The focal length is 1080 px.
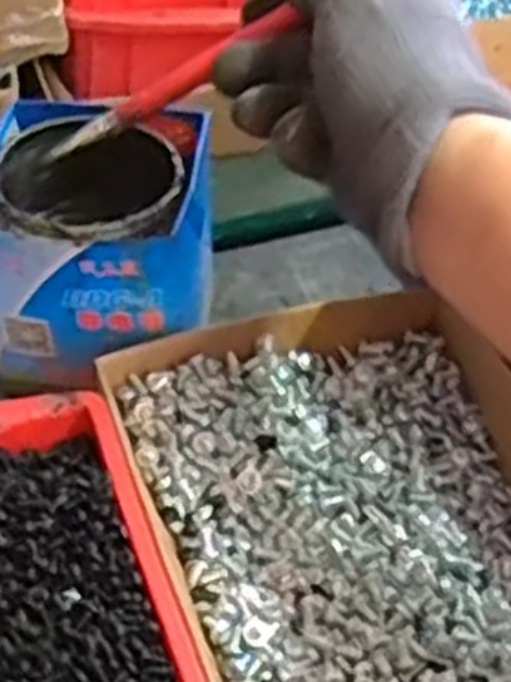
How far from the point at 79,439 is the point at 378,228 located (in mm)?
154

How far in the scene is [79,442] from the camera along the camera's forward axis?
431 mm

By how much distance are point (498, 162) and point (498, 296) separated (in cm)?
3.8

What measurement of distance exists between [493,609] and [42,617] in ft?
0.554

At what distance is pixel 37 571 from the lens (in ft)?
1.246

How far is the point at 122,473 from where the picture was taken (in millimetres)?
403

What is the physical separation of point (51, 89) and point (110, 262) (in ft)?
0.714

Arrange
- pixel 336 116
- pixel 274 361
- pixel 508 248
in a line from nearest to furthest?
1. pixel 508 248
2. pixel 336 116
3. pixel 274 361

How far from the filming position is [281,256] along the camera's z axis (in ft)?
1.914

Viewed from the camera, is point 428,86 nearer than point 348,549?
Yes

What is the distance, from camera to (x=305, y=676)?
0.380 meters

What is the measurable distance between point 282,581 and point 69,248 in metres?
0.157

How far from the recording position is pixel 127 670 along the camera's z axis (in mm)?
345

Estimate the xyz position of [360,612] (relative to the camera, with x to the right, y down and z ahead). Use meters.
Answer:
(0.040, 0.104, 0.403)

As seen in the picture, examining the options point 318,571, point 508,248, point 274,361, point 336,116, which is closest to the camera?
point 508,248

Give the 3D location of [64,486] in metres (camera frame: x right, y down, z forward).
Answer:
(-0.072, 0.055, 0.399)

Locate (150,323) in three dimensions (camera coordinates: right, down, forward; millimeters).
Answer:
(-45, -7, 461)

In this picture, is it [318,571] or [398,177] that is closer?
[398,177]

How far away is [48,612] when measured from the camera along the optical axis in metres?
0.366

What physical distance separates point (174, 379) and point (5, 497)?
0.095 metres

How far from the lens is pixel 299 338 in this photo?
18.87 inches

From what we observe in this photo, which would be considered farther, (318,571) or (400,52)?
(318,571)

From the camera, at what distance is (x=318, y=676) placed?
381 mm
